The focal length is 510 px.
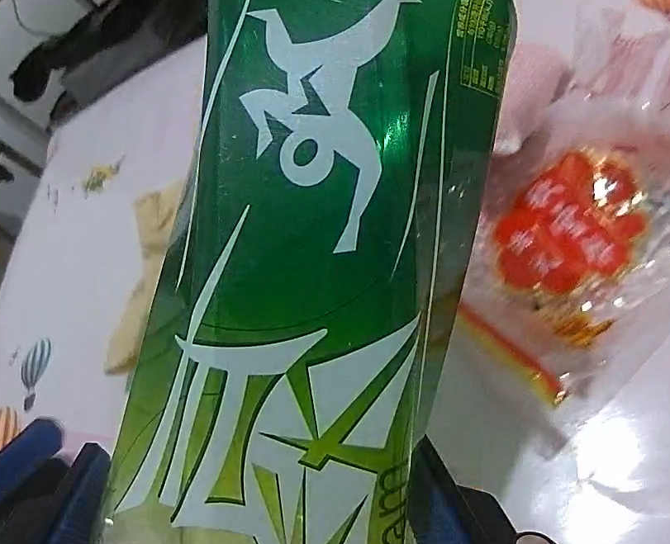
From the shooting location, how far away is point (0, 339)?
0.39 m

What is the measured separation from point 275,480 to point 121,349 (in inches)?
9.40

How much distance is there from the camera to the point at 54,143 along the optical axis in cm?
60.2

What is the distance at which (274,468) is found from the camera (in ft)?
0.26

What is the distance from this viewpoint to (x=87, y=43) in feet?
3.44

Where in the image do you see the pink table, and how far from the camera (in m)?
[658, 483], 0.129 m

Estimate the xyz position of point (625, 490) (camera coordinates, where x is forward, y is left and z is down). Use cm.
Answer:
(13.4, -9.6, 6.5)

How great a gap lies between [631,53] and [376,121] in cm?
23.0

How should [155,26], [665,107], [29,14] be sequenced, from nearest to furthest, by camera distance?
[665,107] < [155,26] < [29,14]

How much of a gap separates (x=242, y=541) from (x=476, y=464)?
10.9cm

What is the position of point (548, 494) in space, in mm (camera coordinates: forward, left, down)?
(146, -73, 69)

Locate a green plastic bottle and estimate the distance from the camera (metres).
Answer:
[312,275], 0.084 metres

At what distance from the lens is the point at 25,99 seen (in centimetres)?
117.2

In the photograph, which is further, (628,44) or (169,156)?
(169,156)

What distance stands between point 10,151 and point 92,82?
1.416 ft

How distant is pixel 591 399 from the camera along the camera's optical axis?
156mm

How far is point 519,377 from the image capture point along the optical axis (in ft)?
0.57

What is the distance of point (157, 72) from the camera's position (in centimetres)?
51.6

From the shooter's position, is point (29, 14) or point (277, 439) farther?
point (29, 14)
